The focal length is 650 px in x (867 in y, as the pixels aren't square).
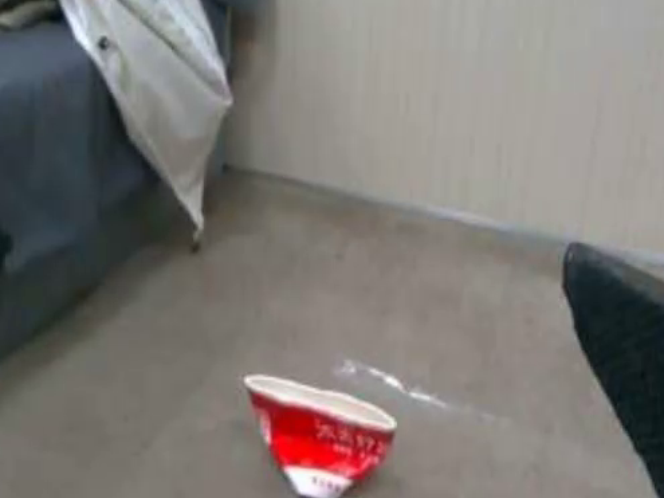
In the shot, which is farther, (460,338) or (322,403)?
(460,338)

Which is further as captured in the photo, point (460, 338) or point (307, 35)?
point (307, 35)

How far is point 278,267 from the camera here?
1.059m

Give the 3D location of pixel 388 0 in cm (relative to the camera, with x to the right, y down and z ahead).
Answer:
(9.1, -31.4, 114.7)

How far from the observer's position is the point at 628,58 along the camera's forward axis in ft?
3.457

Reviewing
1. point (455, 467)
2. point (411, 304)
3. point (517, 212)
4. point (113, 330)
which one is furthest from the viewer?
point (517, 212)

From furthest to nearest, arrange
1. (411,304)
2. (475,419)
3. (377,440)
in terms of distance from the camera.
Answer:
(411,304), (475,419), (377,440)

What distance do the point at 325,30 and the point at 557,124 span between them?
15.98 inches

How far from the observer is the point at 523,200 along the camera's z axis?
1.163 m

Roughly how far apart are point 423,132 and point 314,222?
222 millimetres

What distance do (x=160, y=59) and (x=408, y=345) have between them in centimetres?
45.9

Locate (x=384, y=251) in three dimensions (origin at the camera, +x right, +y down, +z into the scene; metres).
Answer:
(0.082, 0.005, 1.117)

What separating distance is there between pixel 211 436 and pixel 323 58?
64.2cm

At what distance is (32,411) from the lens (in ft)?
2.492

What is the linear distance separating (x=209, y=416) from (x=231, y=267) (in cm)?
30.4

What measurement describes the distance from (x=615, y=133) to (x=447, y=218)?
0.919 feet

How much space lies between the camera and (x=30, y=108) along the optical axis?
756 millimetres

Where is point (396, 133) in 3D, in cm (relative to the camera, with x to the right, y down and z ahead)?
(11.0, -15.3, 120.8)

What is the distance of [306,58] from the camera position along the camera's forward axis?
1.225m

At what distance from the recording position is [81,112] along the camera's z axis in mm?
830

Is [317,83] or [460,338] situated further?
[317,83]

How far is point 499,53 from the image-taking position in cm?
111.1

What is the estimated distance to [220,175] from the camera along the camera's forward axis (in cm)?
132.3
